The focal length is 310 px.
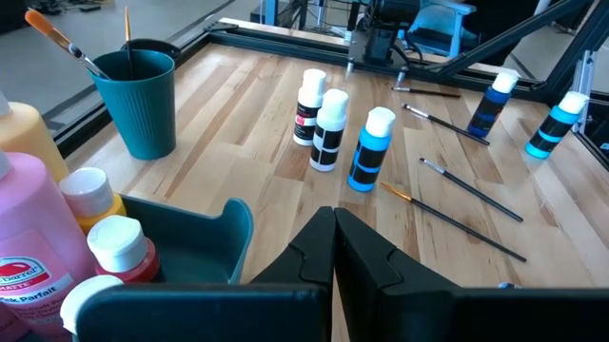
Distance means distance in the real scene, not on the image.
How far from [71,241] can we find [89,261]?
0.024 meters

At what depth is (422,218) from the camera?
13.78 inches

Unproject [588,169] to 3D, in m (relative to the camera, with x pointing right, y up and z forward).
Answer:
(0.429, 0.006, 0.463)

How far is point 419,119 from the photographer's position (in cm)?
52.3

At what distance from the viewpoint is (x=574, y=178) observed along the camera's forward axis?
44.2 cm

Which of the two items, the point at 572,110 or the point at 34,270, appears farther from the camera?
the point at 572,110

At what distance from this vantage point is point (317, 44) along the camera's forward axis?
0.689 m

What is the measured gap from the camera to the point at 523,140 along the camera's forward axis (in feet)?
1.671

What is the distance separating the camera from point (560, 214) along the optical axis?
38.1cm

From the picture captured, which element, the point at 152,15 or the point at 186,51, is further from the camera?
the point at 152,15

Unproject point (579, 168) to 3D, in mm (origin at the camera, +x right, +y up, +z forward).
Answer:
(414, 7, 463)

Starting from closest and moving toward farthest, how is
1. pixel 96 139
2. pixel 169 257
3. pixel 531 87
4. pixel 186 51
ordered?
1. pixel 169 257
2. pixel 96 139
3. pixel 186 51
4. pixel 531 87

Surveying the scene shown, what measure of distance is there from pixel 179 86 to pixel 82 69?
2345 millimetres

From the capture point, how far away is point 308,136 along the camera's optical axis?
0.415 metres

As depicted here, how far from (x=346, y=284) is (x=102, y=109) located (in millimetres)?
441

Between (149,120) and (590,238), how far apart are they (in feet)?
1.695

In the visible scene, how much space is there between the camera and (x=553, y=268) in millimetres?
316

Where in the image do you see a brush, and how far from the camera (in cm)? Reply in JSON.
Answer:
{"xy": [58, 35], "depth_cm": 25.9}
